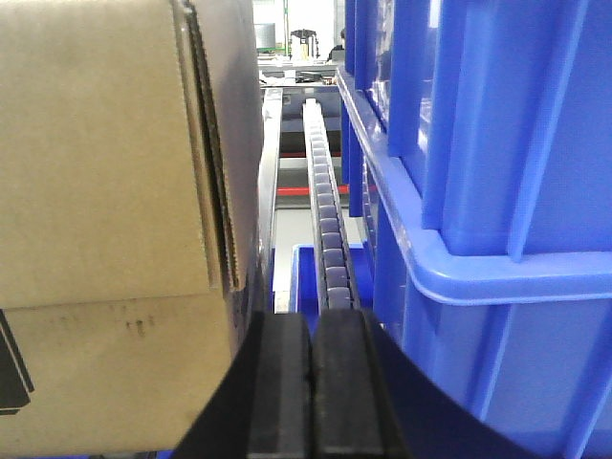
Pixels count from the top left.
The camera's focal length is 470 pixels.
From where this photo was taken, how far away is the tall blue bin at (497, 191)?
Roughly 212 mm.
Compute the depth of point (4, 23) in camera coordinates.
Point (4, 23) sits about 168 mm away.
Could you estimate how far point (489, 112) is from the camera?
197 mm from the camera.
